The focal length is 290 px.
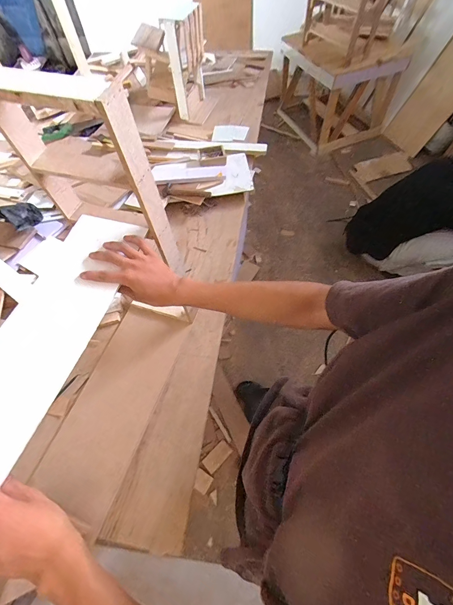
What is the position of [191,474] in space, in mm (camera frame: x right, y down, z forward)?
(-82, 402, 683)

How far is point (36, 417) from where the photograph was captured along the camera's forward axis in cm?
40.6

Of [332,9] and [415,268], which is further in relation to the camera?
[332,9]

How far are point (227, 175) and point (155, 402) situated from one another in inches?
33.74

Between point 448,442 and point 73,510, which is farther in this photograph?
point 73,510

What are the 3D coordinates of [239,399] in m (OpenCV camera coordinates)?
(0.069, 0.509, 1.528)

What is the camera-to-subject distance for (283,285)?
452 mm

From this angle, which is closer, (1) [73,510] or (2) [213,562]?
(1) [73,510]

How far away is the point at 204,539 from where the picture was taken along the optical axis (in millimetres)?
1237

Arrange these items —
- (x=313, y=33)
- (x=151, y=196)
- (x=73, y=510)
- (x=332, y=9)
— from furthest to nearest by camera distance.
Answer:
(x=313, y=33), (x=332, y=9), (x=73, y=510), (x=151, y=196)

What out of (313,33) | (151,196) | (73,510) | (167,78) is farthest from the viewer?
(313,33)

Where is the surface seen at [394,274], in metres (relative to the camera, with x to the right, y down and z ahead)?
(1.020, -0.170, 1.735)

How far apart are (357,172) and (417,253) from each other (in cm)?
111.8

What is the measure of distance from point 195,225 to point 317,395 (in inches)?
31.42

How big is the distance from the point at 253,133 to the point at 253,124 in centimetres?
3.8

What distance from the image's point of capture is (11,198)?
114.4cm

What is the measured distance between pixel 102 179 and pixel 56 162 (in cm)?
9.6

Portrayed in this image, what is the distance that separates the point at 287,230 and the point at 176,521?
1770mm

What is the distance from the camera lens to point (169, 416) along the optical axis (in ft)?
2.43

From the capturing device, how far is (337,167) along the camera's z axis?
232.8 cm

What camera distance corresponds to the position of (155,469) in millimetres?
684

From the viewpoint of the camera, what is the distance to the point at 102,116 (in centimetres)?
34.4

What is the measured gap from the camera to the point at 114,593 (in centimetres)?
31.5
